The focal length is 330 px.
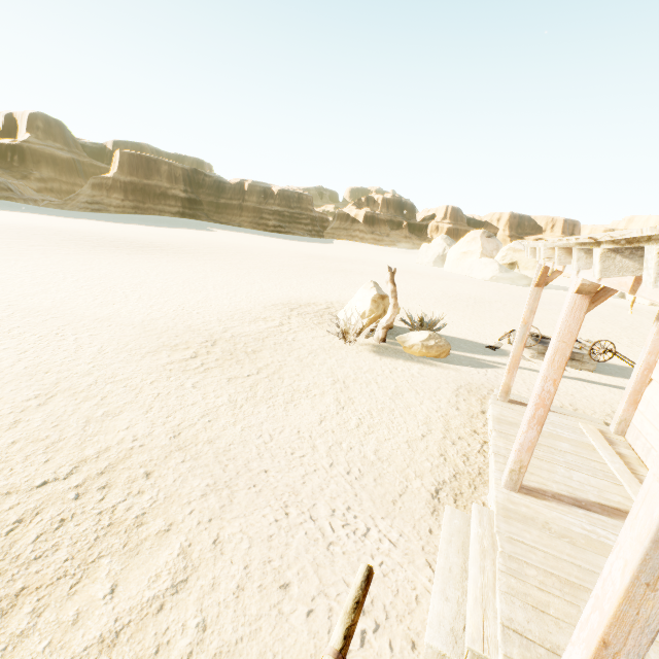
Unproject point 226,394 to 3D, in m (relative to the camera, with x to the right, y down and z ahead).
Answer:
(-1.93, 1.22, 6.15)

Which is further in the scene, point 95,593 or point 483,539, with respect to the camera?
point 483,539

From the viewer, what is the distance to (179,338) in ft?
28.2

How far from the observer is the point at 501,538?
333 cm

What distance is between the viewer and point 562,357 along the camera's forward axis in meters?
3.46

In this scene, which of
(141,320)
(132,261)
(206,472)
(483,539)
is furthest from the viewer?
(132,261)

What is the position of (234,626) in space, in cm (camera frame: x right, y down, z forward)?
(-77, 241, 268)

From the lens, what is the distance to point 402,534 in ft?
12.1

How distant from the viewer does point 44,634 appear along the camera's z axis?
2.48m

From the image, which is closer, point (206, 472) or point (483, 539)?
point (483, 539)

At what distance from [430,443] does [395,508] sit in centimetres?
168

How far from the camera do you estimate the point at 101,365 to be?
6.67 m

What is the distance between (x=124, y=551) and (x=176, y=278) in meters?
14.9

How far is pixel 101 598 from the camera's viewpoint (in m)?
2.75

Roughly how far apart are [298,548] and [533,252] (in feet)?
16.8

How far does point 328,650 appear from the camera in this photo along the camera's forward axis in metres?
1.76

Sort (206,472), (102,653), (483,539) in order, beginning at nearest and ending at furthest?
(102,653) < (483,539) < (206,472)

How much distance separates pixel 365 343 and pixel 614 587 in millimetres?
8616

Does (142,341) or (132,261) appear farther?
(132,261)

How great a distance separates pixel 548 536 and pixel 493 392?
184 inches

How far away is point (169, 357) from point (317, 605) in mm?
5968

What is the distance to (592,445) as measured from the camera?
521 centimetres

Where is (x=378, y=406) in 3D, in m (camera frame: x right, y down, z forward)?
(0.96, 1.50, 6.45)
